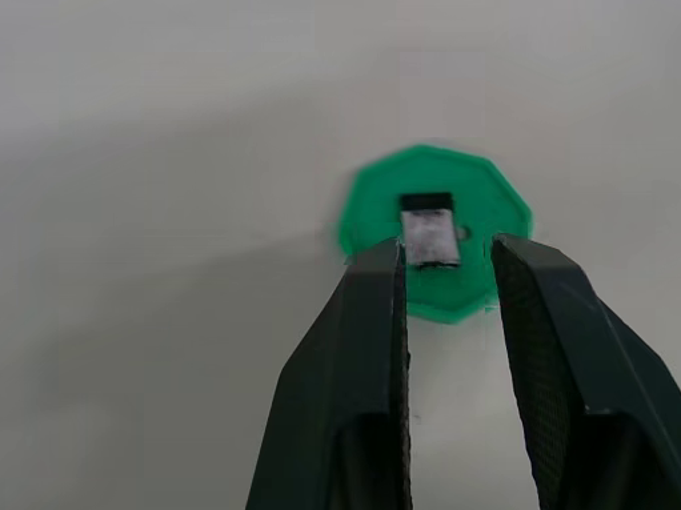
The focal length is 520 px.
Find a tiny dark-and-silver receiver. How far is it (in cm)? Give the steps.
Location: (429, 235)
Edges: (402, 233), (454, 228)
Apparent size = √((454 − 402)² + (233 − 228)²) = 52 px
Real size ≈ 1.3 cm
Depth = focal length × real size / apparent size = 520 × 1.3 / 52 = 13.0 cm
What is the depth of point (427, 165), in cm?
14.0
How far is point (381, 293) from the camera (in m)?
0.074
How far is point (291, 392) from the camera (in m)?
0.064
